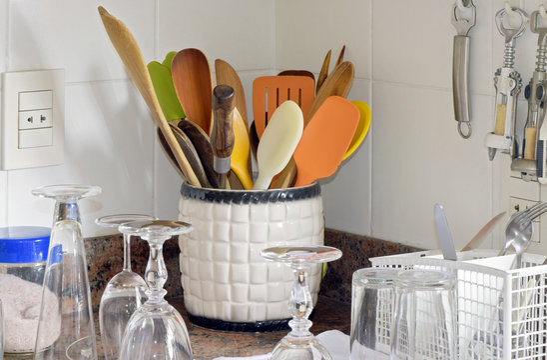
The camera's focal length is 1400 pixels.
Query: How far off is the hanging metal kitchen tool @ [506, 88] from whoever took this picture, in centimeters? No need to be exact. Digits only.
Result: 161
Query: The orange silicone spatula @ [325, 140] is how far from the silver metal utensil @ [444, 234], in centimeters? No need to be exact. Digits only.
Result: 22
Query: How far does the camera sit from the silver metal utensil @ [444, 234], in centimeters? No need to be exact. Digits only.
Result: 155
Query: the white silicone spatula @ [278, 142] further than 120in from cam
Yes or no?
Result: no
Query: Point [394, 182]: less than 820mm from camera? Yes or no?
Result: no
